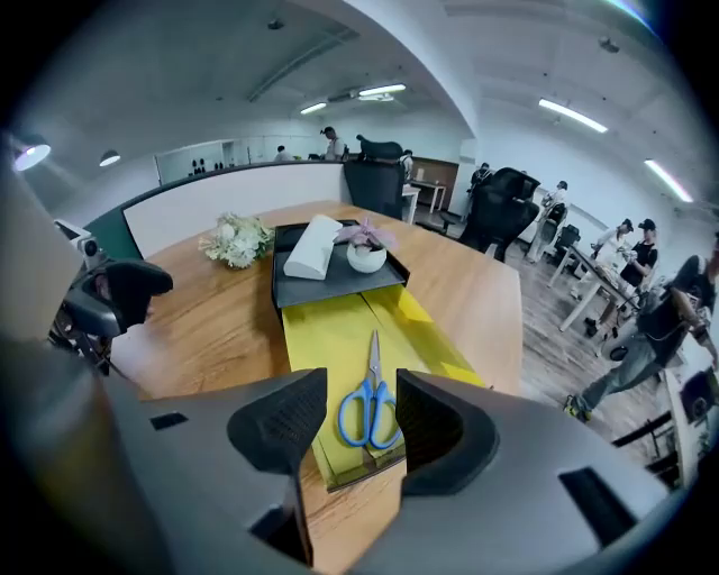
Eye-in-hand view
Give the depth of the scissors relative to the camera. [centimeters]
If something is missing from the image, reply "N/A".
19.5cm

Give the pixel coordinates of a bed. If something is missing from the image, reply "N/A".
N/A

